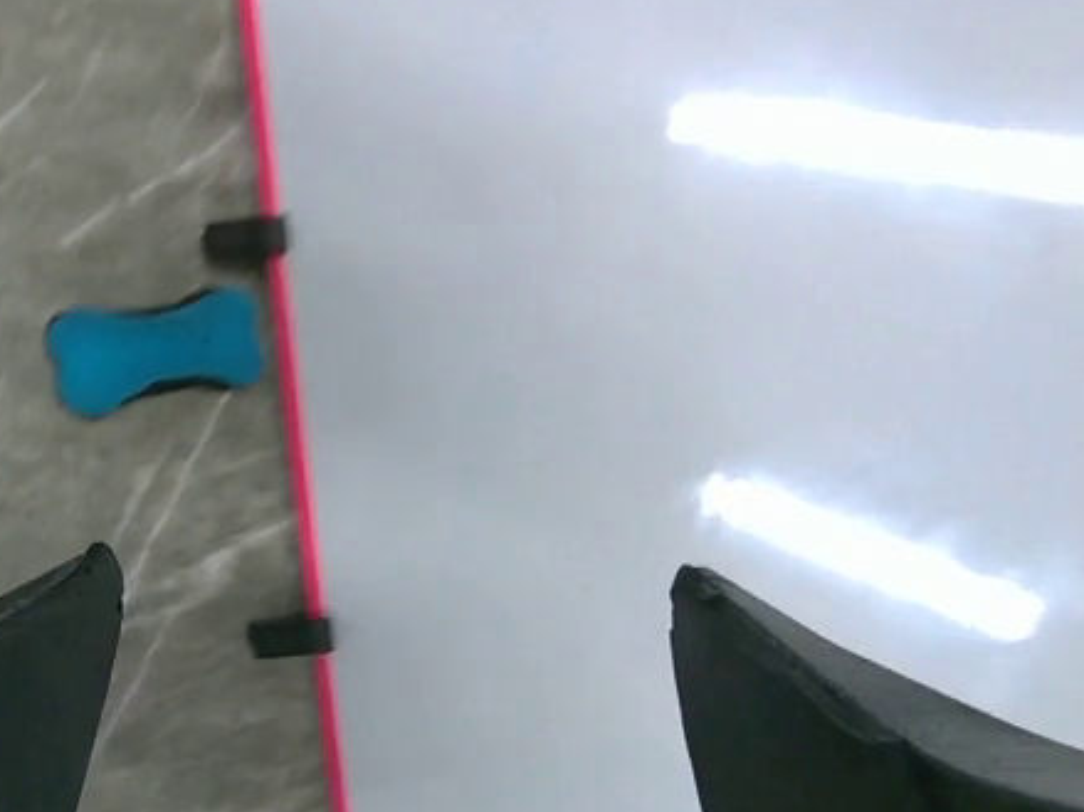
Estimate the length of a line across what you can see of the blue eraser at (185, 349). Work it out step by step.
Physical span ≈ 7.0 cm
Edge pixels: (56, 366), (256, 340)
Apparent span = sqrt((256 - 56)^2 + (366 - 340)^2) = 202 px
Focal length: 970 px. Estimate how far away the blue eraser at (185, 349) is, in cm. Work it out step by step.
Distance = focal length * physical span / apparent span = 970 * 7.0 / 202 = 33.6 cm
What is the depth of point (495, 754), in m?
0.36
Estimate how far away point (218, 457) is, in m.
0.37
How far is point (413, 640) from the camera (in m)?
0.36
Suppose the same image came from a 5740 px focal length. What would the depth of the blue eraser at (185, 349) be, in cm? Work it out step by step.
Distance = focal length * physical span / apparent span = 5740 * 7.0 / 202 = 198.9 cm
